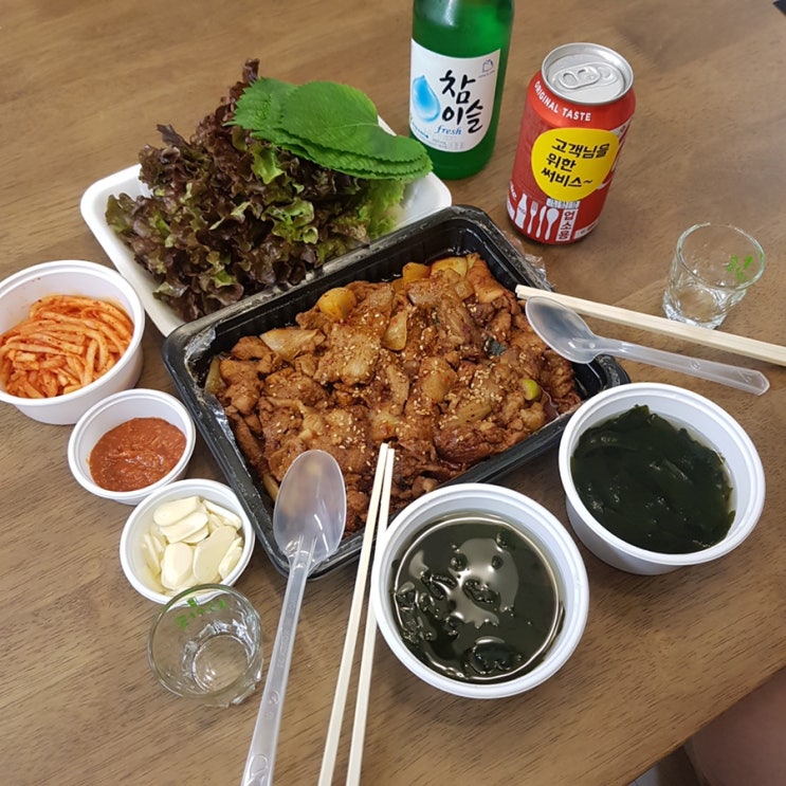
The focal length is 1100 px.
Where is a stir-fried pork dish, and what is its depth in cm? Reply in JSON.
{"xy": [397, 381], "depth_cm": 62.1}
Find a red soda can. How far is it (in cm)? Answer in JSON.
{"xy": [570, 141], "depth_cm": 62.4}
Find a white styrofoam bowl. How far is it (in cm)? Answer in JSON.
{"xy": [531, 530], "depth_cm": 54.7}
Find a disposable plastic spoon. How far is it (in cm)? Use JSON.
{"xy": [593, 346], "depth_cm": 62.1}
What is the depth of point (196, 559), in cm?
57.3
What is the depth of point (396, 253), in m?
0.670
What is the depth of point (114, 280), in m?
0.643
